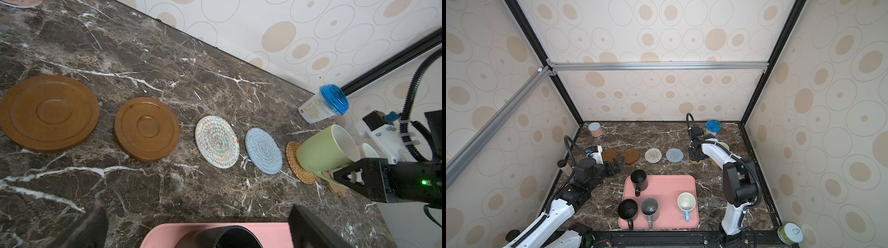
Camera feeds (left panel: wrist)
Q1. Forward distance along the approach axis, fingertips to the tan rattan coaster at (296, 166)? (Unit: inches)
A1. about 11.4 inches

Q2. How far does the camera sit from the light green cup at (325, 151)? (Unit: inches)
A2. about 15.6 inches

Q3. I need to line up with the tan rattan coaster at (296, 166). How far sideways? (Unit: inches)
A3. 9.5 inches to the right

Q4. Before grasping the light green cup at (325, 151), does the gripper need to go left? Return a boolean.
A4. false

